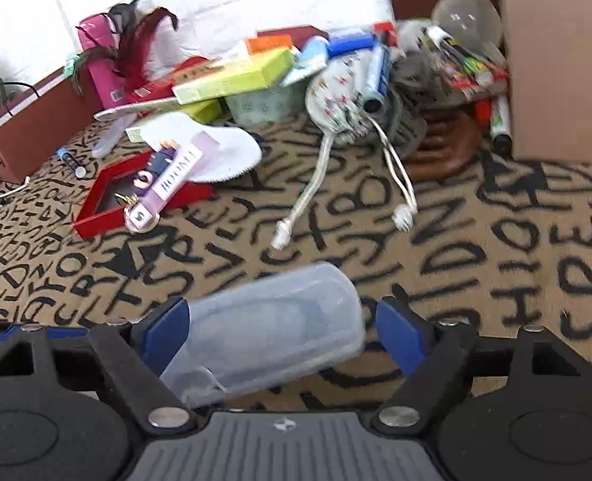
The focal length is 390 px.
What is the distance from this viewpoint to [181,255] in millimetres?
274

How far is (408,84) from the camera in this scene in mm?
271

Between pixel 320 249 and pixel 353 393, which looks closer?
pixel 353 393

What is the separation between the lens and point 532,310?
0.161 meters

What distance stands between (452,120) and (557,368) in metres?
0.244

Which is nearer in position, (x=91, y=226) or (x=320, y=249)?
(x=320, y=249)

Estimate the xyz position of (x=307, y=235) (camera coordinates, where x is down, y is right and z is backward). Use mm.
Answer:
(-3, 8, -256)

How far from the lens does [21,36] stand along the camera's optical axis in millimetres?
729

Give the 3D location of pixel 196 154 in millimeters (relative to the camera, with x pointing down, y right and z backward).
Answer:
(-68, -80, -302)

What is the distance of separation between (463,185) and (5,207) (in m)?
0.600

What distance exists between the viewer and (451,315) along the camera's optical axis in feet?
0.582

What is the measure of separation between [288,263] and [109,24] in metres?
0.645

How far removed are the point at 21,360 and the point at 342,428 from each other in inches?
2.90

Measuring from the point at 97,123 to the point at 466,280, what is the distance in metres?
0.679

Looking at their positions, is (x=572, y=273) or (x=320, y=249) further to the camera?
(x=320, y=249)

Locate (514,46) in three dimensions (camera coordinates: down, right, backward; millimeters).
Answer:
(-114, 135, -191)

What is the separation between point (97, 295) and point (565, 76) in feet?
1.155

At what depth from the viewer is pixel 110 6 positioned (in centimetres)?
59.3

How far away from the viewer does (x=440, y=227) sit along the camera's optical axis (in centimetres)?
22.4

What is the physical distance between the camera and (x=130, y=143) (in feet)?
1.614

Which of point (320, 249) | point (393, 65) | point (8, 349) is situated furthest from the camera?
point (393, 65)

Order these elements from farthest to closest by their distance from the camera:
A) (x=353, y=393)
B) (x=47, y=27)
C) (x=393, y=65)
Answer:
1. (x=47, y=27)
2. (x=393, y=65)
3. (x=353, y=393)

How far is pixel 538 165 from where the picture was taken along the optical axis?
0.234m
